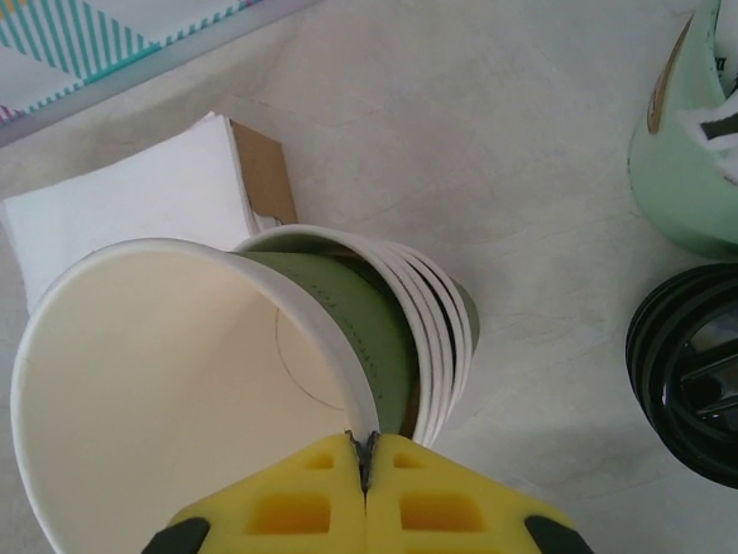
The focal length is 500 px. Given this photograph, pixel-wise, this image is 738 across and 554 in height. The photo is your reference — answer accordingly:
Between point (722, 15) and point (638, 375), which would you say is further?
point (638, 375)

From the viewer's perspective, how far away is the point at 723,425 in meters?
0.218

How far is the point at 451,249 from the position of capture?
12.21 inches

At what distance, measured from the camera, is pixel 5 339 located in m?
0.461

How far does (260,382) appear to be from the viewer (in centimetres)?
16.9

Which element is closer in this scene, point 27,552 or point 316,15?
point 316,15

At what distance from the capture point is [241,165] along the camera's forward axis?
296 millimetres

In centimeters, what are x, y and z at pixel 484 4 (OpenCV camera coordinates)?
(7.1, -16.7, 30.4)

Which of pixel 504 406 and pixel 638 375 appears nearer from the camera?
pixel 638 375

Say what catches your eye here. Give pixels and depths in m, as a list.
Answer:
- takeout coffee cup (175, 387): 0.145 m

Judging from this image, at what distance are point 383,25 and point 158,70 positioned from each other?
0.208 m

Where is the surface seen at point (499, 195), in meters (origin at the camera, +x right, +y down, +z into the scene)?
(0.079, -0.049, 0.301)

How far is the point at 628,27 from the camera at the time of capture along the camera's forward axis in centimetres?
27.7

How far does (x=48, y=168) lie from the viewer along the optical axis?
44.3 cm

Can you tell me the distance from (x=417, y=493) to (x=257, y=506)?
2.2 cm

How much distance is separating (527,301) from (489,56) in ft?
0.494

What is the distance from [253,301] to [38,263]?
280 mm

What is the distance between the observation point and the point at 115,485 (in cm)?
12.6
